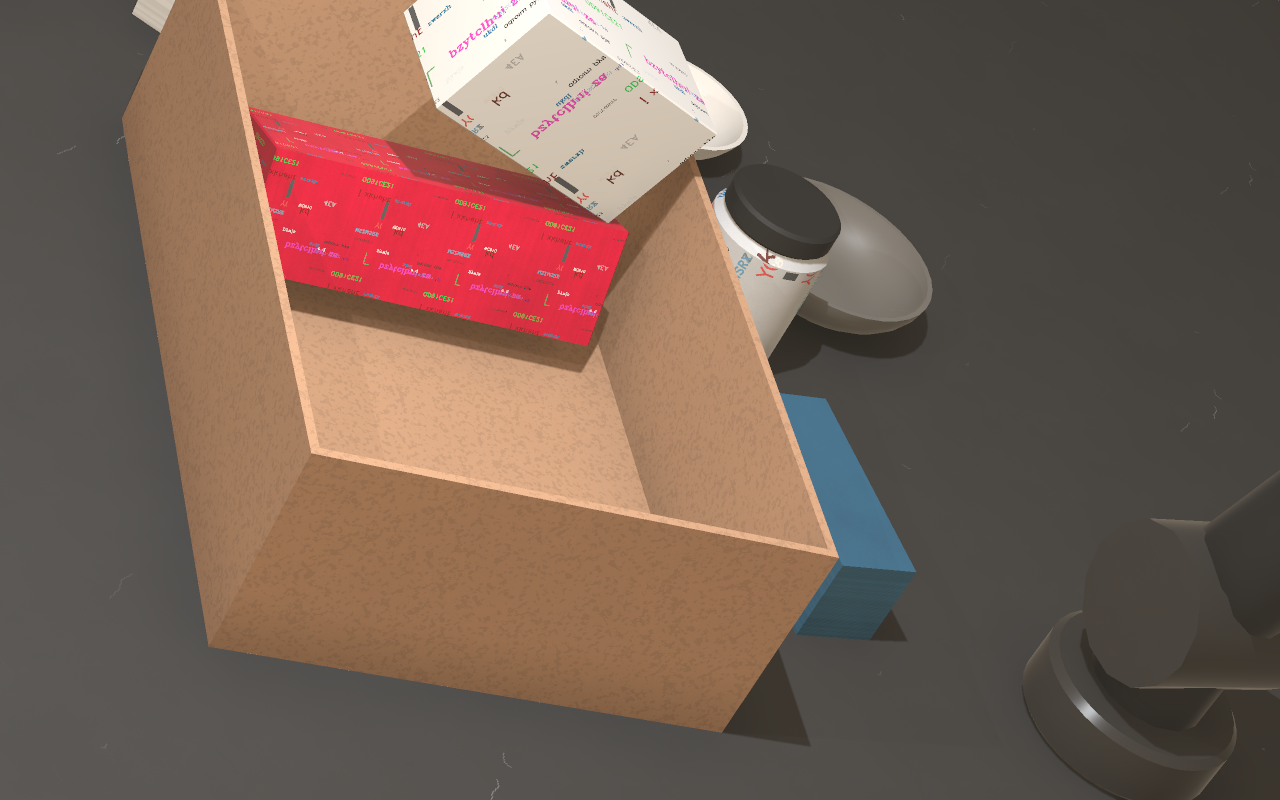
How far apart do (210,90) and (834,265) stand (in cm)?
46.3

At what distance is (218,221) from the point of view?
155.1 centimetres

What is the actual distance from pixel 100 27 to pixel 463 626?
0.47 m

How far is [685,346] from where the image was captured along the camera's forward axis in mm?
1666

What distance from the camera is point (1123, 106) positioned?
226.4cm

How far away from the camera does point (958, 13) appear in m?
2.26

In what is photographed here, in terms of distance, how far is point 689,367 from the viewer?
1.66 metres

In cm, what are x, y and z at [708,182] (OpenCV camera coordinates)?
(4.0, -12.8, 194.0)

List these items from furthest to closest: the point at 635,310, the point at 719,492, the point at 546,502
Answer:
the point at 635,310, the point at 719,492, the point at 546,502

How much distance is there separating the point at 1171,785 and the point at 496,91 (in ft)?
1.59

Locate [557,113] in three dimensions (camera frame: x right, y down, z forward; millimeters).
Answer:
(-41, -141, 1628)

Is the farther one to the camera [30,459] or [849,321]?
[849,321]

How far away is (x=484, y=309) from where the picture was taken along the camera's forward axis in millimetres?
1681

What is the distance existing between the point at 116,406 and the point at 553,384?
260 mm

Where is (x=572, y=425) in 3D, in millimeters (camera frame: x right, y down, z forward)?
(-35, 13, 1692)

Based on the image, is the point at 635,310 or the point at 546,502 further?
the point at 635,310

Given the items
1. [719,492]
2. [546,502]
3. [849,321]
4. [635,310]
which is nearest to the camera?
[546,502]

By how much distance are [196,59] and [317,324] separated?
145mm

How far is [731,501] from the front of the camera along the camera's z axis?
5.222ft

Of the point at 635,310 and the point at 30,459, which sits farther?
the point at 635,310

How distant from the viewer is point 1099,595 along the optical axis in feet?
5.44

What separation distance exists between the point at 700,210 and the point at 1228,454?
454 mm

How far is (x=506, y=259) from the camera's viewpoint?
5.493 feet
